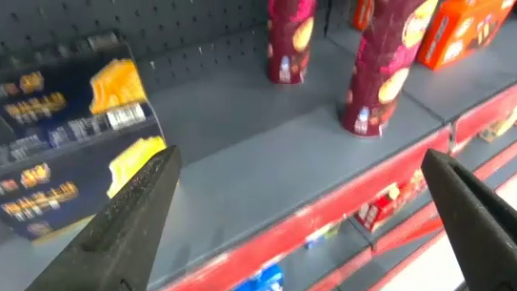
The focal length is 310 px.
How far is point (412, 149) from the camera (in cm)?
43.9
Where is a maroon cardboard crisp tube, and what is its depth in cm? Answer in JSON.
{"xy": [394, 32], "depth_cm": 31.9}
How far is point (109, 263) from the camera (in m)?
0.073
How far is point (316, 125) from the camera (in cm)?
44.9
